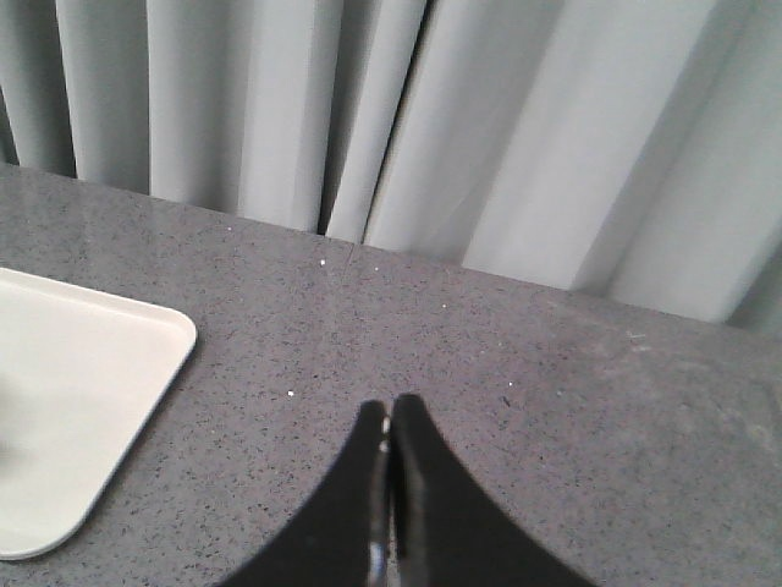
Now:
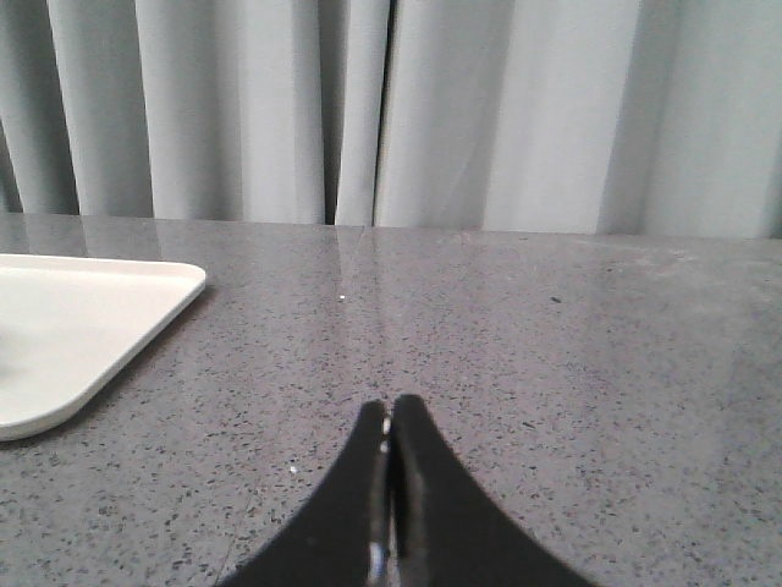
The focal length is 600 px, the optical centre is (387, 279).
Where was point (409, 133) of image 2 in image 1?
[412, 173]
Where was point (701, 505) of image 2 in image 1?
out of view
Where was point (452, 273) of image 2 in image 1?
[424, 342]
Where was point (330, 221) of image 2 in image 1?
[323, 226]
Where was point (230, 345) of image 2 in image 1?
[211, 435]
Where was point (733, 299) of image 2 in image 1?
[661, 420]
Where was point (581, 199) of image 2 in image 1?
[562, 259]
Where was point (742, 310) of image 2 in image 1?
[663, 439]
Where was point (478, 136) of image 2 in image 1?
[480, 176]
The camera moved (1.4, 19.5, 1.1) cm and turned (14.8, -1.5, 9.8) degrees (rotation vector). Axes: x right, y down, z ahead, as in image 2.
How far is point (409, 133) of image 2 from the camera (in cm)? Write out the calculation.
Match in image 1: (412, 173)
Lens distortion: small
Corrected for the turn = (412, 173) rotated by (-14.8, 1.5, -9.8) degrees = (422, 324)
Shift in y = 324 - 133 = 191 px
Pixels from centre = 324 - 279 = 45 px
Depth = (focal length × move down - pixels from centre × move ahead) / shift = (600 × 19.5 - 45 × 1.1) / 191 = (11700 - 49.5) / 191 = 11650.5 / 191 = 61.0 cm
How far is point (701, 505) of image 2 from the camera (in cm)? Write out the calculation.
Match in image 1: out of view, so can't triangulate
Estimated depth ≈ 25.2 cm
